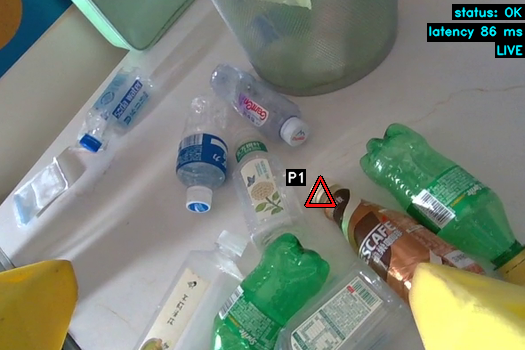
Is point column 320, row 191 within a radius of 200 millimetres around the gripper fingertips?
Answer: Nope
